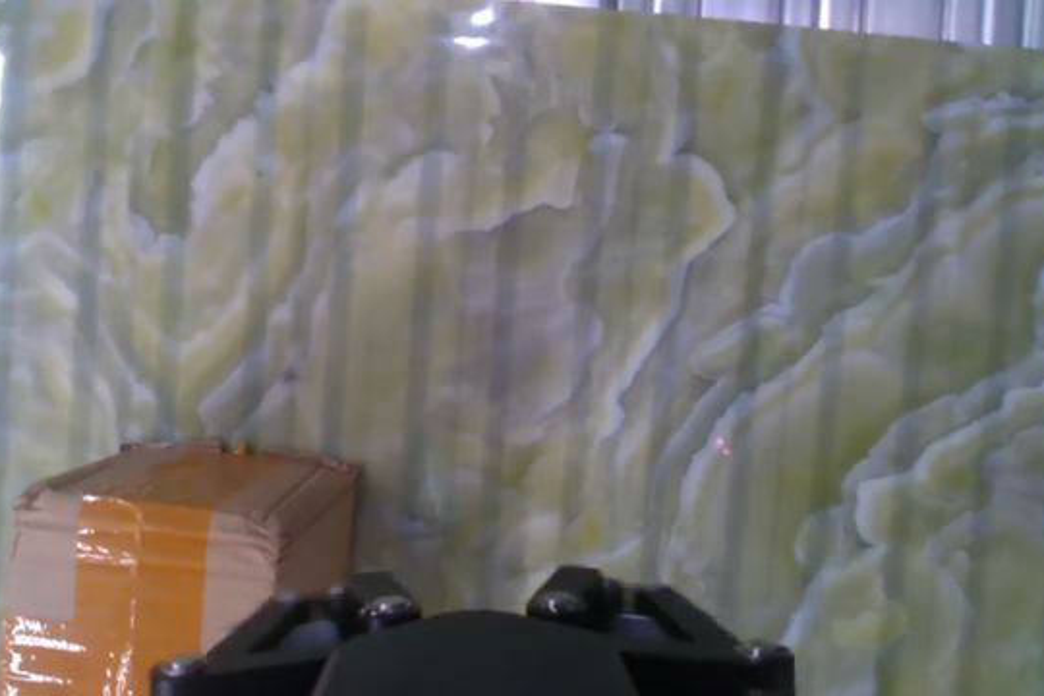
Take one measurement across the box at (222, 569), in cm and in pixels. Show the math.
Physical size ≈ 14.2 cm
Opposite edges: (10, 569), (348, 569)
Size in pixels = 348 − 10 = 338 px
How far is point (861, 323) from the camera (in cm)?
41.6
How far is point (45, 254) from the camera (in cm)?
41.0
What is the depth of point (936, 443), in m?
0.42
